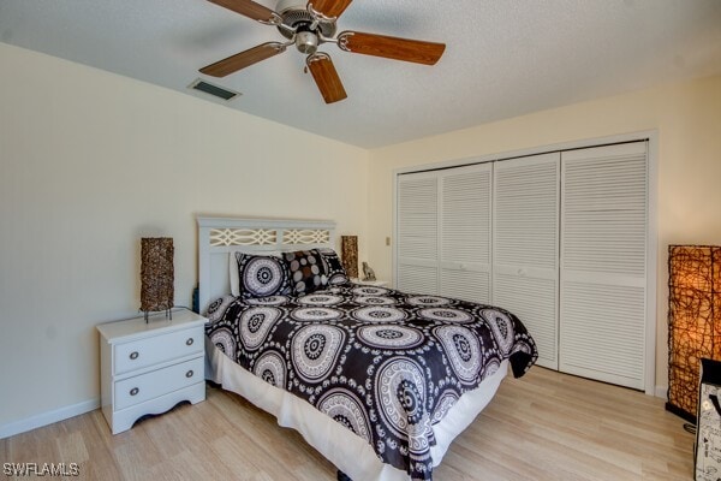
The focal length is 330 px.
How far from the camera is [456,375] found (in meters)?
1.72

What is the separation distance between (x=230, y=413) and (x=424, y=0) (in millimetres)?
2741

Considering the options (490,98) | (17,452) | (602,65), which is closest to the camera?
(17,452)

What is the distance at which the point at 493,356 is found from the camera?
206 cm

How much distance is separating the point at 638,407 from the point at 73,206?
4.22 meters

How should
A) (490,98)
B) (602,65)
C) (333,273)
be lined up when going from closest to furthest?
(602,65), (490,98), (333,273)

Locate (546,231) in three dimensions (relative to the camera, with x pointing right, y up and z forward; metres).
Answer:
(1.72, 0.08, 3.01)

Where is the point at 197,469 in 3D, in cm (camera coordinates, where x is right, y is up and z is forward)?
(-86, -121, 172)

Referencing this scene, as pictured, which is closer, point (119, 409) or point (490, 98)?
point (119, 409)

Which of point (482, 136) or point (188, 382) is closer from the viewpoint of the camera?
point (188, 382)

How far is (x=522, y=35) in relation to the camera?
1836 mm

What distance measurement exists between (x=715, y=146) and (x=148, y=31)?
3769mm

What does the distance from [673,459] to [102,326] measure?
11.8 ft

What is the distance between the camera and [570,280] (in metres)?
2.88

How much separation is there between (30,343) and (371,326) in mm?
2171

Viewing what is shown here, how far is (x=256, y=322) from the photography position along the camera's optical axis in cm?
226

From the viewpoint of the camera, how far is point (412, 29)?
1796 mm

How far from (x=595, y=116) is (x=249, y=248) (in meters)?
3.23

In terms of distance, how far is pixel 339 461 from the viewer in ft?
5.30

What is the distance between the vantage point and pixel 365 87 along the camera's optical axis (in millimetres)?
2504

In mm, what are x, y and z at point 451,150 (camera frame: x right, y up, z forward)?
(1009, 996, 3623)

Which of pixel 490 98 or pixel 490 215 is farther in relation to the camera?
pixel 490 215

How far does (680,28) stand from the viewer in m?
1.77
